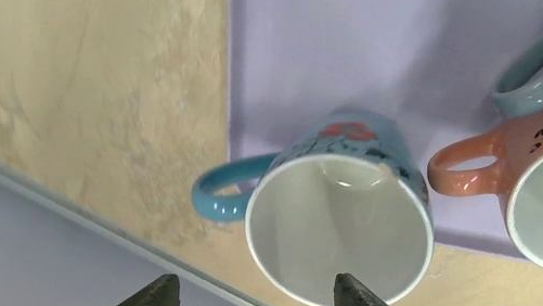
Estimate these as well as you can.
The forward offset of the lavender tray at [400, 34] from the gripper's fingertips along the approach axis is 14.6 centimeters.
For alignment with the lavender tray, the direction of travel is right.
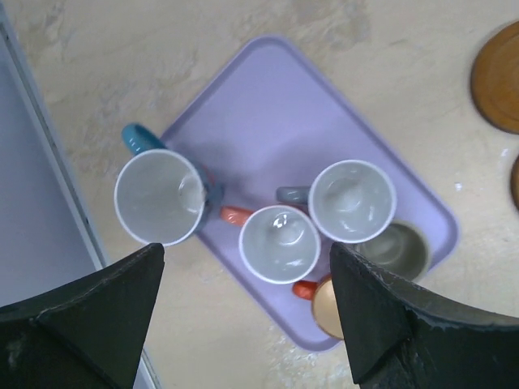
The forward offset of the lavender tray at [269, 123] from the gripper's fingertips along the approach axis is 21.4 centimeters.
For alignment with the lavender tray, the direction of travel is right.
